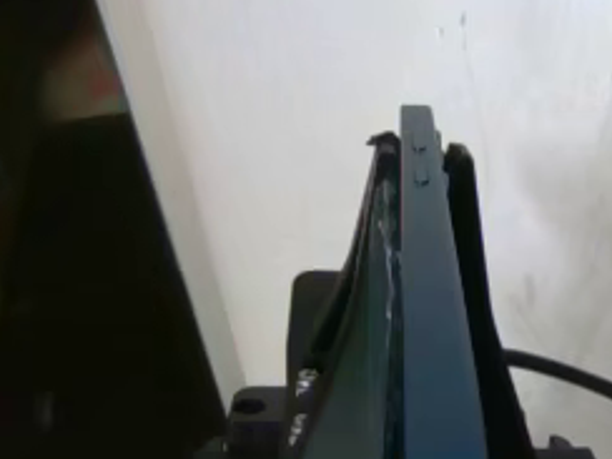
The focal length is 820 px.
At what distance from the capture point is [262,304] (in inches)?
20.34

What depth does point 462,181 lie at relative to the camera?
0.169 meters

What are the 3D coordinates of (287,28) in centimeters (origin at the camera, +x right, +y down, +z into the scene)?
(-0.7, -8.9, 36.9)

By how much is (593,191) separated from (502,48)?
12.4 cm

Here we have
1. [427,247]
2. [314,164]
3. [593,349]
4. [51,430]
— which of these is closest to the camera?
[427,247]

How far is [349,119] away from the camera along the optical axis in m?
0.409

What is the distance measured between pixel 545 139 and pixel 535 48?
0.200 feet

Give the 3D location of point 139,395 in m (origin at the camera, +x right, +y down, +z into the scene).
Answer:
(-0.199, 0.205, 1.063)

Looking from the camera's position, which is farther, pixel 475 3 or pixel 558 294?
pixel 558 294

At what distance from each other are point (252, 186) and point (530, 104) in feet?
0.496

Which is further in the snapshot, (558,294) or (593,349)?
(593,349)

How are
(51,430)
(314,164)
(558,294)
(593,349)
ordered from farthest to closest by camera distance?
(51,430) → (593,349) → (558,294) → (314,164)

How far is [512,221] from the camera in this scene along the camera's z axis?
1.549 feet

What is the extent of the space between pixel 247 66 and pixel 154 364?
0.751m

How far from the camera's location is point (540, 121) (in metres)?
0.416

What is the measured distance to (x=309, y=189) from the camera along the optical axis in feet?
1.455

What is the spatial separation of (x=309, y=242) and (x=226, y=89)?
0.116 metres

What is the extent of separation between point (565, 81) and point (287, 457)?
10.94 inches

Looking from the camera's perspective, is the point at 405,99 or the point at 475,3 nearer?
the point at 475,3

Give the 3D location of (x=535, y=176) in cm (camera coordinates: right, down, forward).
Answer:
(13.0, -3.0, 44.6)

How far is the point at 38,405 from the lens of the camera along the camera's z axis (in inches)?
42.09

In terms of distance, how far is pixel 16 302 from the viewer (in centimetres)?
114.4

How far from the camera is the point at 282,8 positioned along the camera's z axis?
0.362 m
